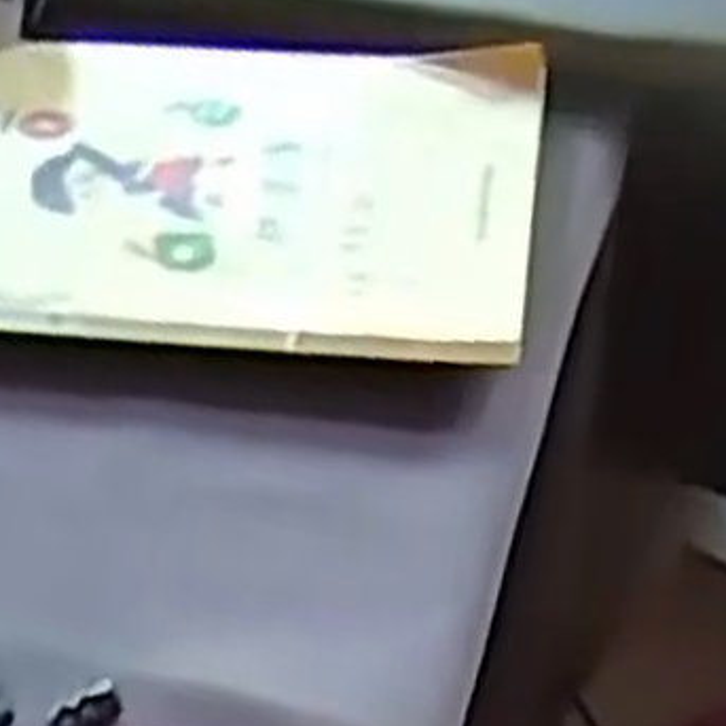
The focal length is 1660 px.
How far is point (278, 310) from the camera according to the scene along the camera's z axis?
0.49 metres

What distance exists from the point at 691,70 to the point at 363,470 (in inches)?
7.61

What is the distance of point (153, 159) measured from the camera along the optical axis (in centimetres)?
54.2

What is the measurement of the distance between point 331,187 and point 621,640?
36.6cm

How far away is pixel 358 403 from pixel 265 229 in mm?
82

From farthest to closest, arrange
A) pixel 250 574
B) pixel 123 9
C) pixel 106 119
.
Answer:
1. pixel 123 9
2. pixel 106 119
3. pixel 250 574

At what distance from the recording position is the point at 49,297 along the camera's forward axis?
0.50 metres

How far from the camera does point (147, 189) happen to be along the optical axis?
52.8cm

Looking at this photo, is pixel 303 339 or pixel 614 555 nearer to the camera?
pixel 303 339

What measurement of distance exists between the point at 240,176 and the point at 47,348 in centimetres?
9.3

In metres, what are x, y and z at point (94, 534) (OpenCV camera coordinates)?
(-0.073, 0.047, 0.447)

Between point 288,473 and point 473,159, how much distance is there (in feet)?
0.44

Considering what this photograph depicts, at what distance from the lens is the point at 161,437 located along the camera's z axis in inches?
18.55

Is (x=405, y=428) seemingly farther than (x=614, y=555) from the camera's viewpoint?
No

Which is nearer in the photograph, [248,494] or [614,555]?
[248,494]

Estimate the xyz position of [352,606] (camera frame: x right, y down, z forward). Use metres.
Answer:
(-0.003, 0.063, 0.427)

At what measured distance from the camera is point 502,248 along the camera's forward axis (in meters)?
0.51

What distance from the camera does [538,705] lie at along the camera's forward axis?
808mm

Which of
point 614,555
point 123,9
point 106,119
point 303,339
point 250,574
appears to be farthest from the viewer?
point 614,555

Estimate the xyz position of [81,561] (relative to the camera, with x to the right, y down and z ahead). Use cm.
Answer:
(-7.5, 5.3, 43.8)

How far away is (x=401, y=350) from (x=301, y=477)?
0.05m

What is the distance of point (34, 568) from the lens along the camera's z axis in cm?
43.2

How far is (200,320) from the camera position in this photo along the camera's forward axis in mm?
490
